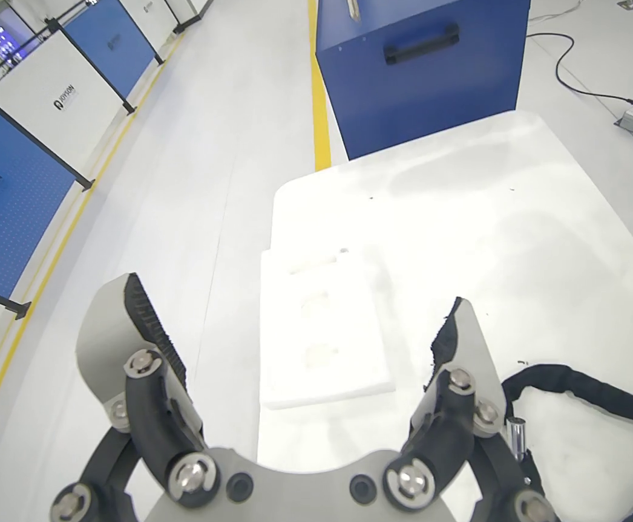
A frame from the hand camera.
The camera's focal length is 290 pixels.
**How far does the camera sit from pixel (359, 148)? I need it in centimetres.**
78.7 centimetres

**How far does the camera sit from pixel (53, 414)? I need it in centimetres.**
139.1 centimetres

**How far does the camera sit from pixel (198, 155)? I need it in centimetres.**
235.9 centimetres

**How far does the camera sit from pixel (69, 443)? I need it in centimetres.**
125.1 centimetres

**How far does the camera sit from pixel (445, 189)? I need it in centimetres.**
58.1 centimetres

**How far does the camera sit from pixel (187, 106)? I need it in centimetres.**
306.5 centimetres

